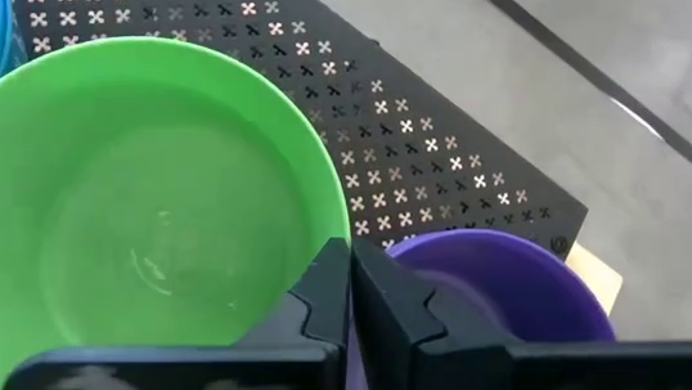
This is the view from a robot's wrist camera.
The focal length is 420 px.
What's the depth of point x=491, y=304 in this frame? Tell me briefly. Maybe 190 mm.
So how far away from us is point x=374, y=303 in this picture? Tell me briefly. Roughly 81 mm from the viewpoint.
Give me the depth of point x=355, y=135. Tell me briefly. Around 206 mm.
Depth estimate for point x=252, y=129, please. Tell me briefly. Approximately 137 mm.
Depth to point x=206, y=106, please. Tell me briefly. 135 mm.
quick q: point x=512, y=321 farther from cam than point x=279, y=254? yes
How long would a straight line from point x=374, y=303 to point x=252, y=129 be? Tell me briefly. About 79 mm apart.
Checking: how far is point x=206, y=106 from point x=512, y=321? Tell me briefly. ~155 mm
